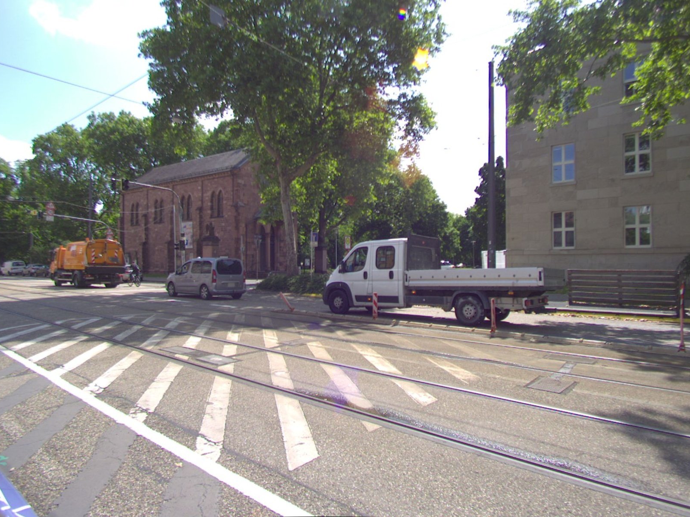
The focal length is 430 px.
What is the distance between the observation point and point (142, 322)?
459 inches

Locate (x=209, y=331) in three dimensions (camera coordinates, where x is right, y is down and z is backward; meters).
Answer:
(-3.21, 1.67, -10.07)

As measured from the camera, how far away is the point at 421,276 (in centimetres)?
1114

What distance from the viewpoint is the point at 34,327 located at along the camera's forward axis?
11.1m

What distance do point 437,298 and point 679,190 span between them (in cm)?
1628

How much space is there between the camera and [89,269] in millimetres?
25616

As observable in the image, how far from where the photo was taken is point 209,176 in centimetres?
3991

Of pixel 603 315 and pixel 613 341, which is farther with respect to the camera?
pixel 603 315

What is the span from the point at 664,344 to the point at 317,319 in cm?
784

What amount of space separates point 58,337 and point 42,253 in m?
69.8

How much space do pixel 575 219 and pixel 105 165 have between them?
55295mm

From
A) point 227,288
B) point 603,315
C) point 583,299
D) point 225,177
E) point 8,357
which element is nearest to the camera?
point 8,357

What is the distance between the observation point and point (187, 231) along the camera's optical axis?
1656 inches

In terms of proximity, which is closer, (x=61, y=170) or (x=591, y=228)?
(x=591, y=228)

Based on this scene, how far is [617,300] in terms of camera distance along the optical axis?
14.3 metres

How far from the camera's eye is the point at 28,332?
33.2ft

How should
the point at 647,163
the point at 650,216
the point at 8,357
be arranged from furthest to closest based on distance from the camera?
the point at 647,163
the point at 650,216
the point at 8,357

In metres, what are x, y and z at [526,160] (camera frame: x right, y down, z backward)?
(10.18, -5.35, -24.60)

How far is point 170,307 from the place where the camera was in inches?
640

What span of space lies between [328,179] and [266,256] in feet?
42.4

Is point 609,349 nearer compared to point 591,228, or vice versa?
point 609,349

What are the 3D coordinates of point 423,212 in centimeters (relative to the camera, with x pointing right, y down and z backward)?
(1063, -613, -5907)

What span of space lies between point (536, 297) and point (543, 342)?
1.67 meters
